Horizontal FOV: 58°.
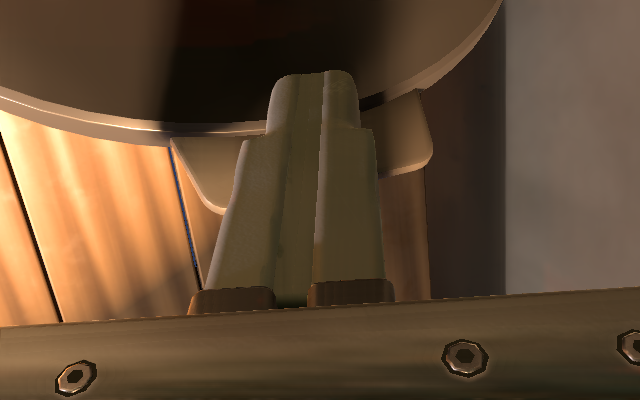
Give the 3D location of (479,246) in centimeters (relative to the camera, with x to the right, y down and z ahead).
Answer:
(24.6, 7.2, 89.2)

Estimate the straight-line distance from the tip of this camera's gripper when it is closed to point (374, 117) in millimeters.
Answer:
27

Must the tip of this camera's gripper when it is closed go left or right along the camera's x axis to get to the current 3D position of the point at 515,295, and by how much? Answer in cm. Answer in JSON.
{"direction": "right", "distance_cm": 2.3}

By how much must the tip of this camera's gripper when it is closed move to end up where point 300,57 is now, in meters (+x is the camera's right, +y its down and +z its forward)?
(-0.006, -0.022, 0.022)

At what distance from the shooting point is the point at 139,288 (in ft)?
2.088

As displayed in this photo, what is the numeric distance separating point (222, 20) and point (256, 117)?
0.122 ft

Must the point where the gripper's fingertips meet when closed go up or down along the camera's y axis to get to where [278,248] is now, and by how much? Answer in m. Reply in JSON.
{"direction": "down", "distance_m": 0.029}

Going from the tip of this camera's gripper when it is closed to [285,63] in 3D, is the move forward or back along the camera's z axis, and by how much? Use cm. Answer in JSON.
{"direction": "forward", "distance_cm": 2.0}

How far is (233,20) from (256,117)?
0.121 ft

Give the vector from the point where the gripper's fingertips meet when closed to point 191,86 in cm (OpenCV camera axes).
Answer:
(-3.6, -1.1, 1.1)

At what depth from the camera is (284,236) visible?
9.6 centimetres

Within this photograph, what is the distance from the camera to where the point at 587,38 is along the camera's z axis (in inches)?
23.60

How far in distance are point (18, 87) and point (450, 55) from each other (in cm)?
12.7

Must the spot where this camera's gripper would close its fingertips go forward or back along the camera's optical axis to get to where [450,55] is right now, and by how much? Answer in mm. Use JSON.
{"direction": "forward", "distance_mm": 33}

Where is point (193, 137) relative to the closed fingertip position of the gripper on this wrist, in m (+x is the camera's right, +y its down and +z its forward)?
(-0.035, 0.004, 0.008)

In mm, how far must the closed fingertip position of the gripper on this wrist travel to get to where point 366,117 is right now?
25

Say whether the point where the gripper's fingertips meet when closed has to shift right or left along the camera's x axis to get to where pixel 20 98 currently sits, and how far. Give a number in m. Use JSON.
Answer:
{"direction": "left", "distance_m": 0.080}

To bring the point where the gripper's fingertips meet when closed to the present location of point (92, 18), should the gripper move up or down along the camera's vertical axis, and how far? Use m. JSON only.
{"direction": "up", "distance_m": 0.032}

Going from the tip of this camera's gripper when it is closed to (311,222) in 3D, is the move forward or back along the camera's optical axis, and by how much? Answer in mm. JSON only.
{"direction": "back", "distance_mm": 55}

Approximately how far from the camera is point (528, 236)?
2.530ft
